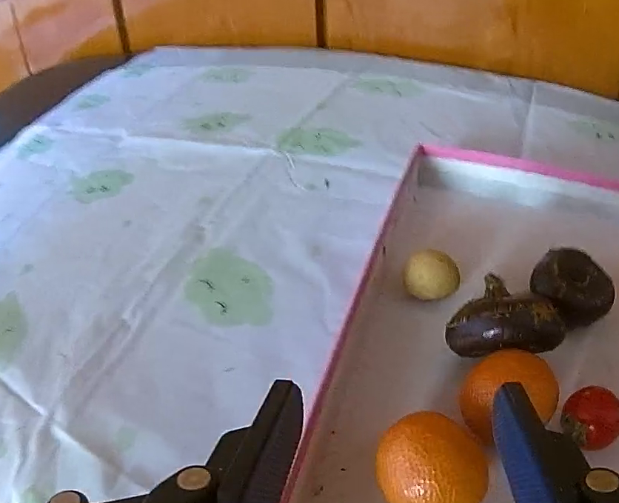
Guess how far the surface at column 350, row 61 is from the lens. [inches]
about 19.4 in
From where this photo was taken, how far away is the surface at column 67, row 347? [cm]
about 23.7 cm
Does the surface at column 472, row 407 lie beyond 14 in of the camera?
no
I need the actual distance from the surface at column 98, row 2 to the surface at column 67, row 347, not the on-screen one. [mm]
about 693 mm
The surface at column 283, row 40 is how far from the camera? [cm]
about 57.8 cm
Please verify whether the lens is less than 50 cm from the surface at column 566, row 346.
yes
